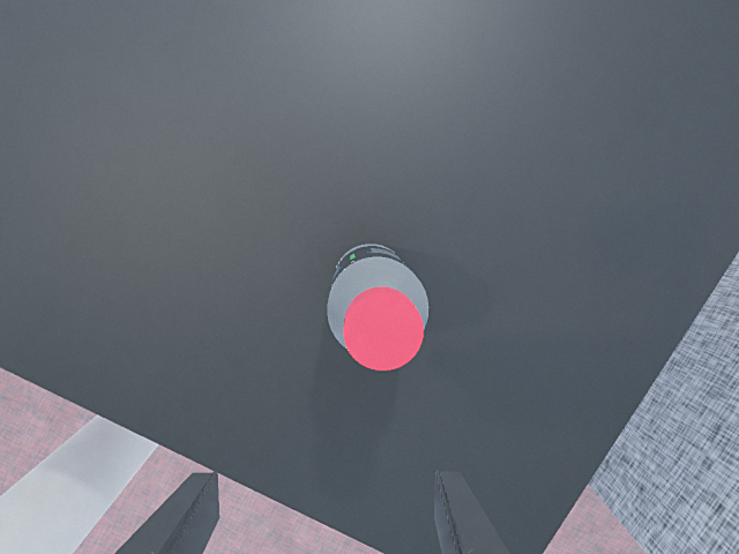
Input: Which of the surface at (x=687, y=257) and the bottle at pixel (x=379, y=309) has the smaller distance to the fingertips?
Output: The bottle at pixel (x=379, y=309).
Input: Horizontal alignment with the surface at (x=634, y=42) requires moving which way, left or right?
Output: Right.
Input: Robot, is the surface at (x=149, y=66) under 120 millimetres from your finger tips?
Output: No.
Input: How far should I advance the hand so its fingertips are level with the surface at (x=634, y=42)?
Output: 195 millimetres.
